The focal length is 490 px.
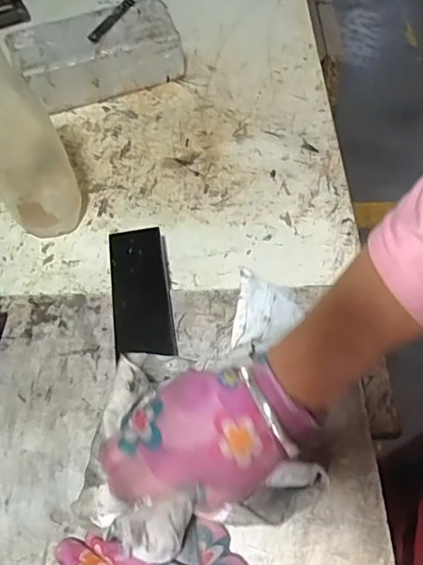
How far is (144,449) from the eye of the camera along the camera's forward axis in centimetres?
30.2

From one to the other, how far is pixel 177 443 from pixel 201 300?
0.179m

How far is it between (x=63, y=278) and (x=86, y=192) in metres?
0.117

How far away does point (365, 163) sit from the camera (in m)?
2.087

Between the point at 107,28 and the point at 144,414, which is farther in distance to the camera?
the point at 107,28

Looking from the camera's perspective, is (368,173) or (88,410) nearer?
(88,410)

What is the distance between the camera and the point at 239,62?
0.676m

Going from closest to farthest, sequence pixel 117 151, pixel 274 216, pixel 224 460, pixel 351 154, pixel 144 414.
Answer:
pixel 224 460, pixel 144 414, pixel 274 216, pixel 117 151, pixel 351 154

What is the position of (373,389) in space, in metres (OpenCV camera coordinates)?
(0.137, 0.091, 0.416)

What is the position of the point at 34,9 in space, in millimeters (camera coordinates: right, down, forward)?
(-287, -442, 789)

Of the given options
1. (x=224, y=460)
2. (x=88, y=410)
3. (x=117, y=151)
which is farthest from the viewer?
(x=117, y=151)

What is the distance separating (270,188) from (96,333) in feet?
0.820

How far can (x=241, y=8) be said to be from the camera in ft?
2.475

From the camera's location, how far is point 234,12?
2.455 ft

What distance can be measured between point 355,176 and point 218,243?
183.0cm

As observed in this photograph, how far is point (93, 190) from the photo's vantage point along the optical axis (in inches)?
22.07

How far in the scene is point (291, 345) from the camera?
0.306 m

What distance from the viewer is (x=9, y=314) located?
1.500 feet

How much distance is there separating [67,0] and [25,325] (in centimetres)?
61.2

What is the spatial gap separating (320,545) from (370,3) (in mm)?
2652

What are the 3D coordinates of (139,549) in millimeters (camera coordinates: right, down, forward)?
(-45, 168, 308)

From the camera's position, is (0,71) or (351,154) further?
(351,154)

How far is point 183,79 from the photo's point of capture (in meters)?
0.662
